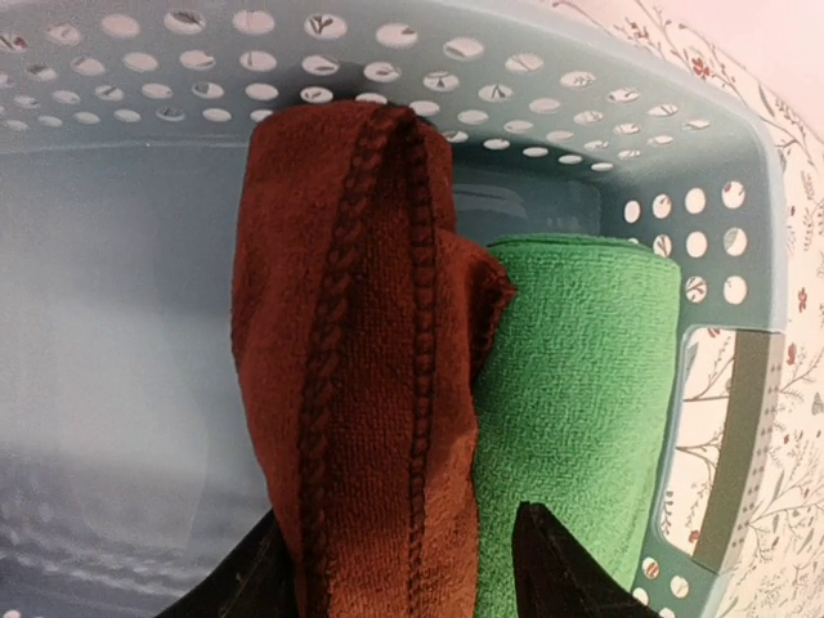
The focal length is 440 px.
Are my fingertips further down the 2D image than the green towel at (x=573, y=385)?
yes
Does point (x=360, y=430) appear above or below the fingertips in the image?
above
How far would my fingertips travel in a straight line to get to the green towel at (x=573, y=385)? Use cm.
5.2 centimetres
